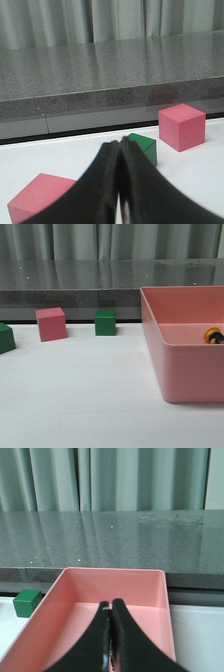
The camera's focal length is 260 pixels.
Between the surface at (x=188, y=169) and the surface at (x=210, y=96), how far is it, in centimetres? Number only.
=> 19.1
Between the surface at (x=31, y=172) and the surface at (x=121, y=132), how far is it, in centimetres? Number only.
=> 19.0
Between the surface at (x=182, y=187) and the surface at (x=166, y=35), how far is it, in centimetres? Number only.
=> 84.2
